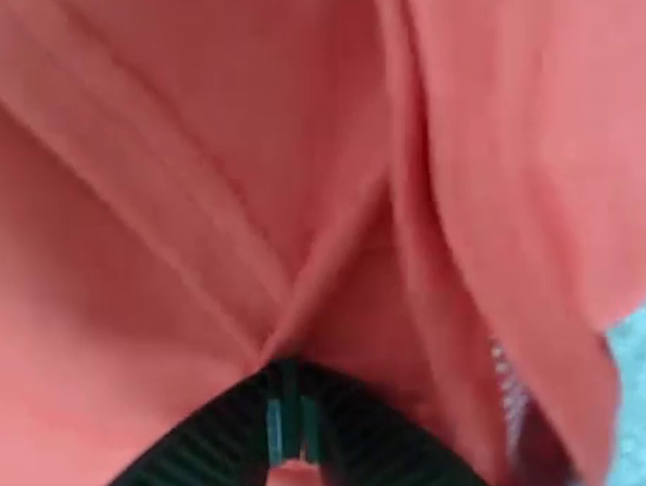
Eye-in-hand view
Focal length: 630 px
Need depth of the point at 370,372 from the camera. ~12.5 cm
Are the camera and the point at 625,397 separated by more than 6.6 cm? yes
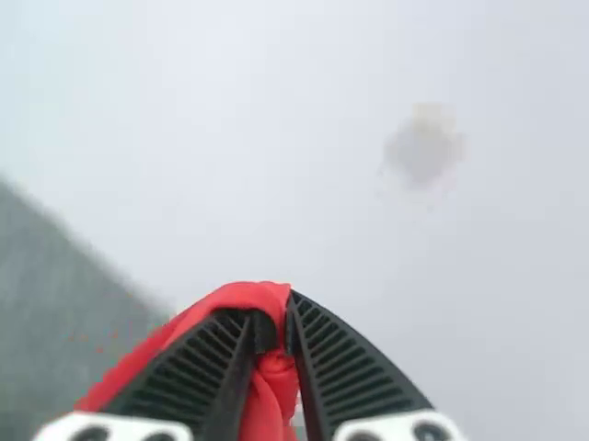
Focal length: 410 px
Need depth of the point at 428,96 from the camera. ~47.0 cm
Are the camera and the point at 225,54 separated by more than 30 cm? yes
